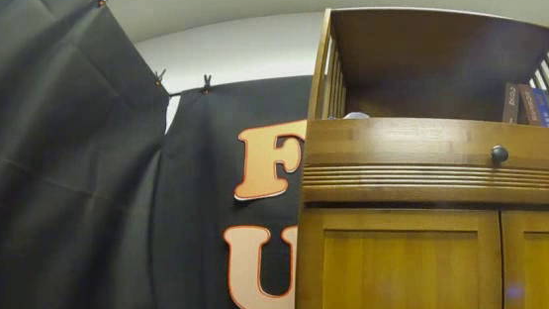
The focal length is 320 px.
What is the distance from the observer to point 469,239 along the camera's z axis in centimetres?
35.7

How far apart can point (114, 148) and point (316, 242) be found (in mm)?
836

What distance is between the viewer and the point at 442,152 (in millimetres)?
426

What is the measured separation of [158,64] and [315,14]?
136.6 centimetres

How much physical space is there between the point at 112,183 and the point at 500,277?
1050 millimetres

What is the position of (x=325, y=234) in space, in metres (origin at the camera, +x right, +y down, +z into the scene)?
(0.071, 0.126, 0.422)

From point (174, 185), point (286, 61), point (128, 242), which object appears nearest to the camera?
point (128, 242)

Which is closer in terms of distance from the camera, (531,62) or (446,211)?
(446,211)

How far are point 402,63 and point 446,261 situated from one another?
718 millimetres

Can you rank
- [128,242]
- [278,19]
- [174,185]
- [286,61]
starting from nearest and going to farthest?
[128,242]
[174,185]
[286,61]
[278,19]

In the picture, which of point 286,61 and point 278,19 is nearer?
point 286,61

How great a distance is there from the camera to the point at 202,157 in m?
1.21

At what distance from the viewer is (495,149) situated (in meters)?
0.38

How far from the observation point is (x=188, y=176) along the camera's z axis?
118.0 centimetres

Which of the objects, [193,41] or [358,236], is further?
[193,41]

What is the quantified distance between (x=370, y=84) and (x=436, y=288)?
0.79 meters

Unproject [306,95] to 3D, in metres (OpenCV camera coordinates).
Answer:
(0.112, -0.265, 1.229)

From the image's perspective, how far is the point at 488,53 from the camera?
0.73 metres

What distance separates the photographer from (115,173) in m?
0.96

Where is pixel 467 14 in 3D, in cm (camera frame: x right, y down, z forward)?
(44.7, -46.3, 65.3)

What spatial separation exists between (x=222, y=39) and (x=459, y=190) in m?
2.53

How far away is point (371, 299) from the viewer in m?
0.36

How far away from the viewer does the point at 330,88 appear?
72.9 centimetres
